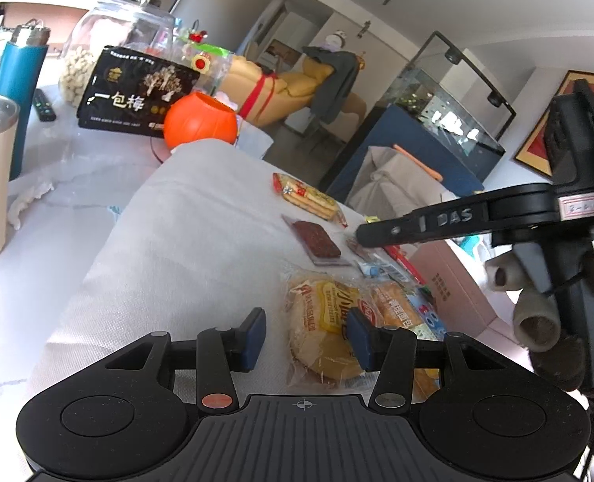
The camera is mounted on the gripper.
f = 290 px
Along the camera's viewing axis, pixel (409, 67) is 1.8 m out.
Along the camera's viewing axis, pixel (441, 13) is 2.5 m out.
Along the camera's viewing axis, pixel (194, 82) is 0.5 m out.
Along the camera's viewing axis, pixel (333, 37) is 4.4 m out.
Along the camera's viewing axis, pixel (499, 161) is 1.9 m out.
